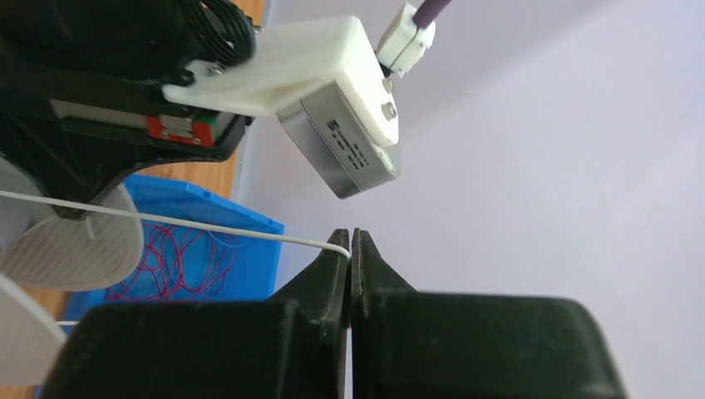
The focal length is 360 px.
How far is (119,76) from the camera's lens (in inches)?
3.89

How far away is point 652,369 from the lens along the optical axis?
38.9cm

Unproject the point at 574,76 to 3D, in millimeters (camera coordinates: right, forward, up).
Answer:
(309, 485, 166)

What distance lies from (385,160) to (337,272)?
0.134 feet

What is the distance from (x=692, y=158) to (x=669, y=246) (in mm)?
108

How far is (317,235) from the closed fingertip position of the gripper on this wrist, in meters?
0.429

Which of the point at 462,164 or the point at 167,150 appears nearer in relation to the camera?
the point at 167,150

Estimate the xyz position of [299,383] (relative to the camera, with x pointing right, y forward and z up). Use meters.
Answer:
(-0.006, 0.044, -0.023)

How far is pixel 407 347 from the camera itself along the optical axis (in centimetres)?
3.1

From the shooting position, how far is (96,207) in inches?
6.48

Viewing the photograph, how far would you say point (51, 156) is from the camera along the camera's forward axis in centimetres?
14.7

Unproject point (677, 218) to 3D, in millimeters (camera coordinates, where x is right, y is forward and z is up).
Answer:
(381, 409, -24)

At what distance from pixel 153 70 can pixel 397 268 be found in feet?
1.488

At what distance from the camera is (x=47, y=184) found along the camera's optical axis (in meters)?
0.160

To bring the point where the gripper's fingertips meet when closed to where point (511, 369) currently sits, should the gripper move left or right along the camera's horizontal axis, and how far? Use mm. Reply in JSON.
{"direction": "right", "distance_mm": 20}

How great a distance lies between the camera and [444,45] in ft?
1.874

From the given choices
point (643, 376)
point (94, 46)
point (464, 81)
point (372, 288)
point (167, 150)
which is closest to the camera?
point (372, 288)

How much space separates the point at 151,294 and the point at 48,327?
37.1 centimetres

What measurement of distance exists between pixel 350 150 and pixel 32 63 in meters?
0.092

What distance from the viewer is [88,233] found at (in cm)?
20.0

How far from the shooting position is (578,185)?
45.5 cm

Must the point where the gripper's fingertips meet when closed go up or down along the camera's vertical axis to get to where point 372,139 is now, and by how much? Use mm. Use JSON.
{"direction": "up", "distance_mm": 36}

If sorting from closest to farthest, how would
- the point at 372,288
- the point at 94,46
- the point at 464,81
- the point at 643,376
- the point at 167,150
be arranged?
the point at 372,288 → the point at 94,46 → the point at 167,150 → the point at 643,376 → the point at 464,81

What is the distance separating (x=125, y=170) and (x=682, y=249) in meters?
0.540

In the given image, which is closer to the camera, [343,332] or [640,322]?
[343,332]

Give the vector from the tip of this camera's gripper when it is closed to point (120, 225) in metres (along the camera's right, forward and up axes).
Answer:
(-0.119, 0.045, 0.003)
